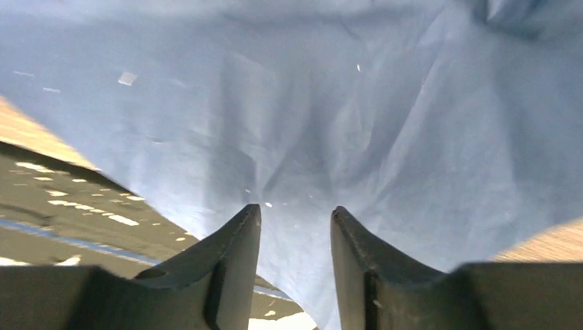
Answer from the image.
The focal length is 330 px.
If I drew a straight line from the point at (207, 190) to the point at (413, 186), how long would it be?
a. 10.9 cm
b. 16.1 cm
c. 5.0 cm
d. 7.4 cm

a. 10.9 cm

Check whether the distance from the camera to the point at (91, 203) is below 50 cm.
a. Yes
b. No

a. Yes

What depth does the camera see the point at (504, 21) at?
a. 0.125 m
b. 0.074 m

a. 0.125 m

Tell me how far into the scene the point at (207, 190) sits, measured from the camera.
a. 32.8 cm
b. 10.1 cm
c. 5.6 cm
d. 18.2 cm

d. 18.2 cm

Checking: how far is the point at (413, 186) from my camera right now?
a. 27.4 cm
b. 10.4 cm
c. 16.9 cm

c. 16.9 cm

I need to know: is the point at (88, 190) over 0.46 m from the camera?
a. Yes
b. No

b. No

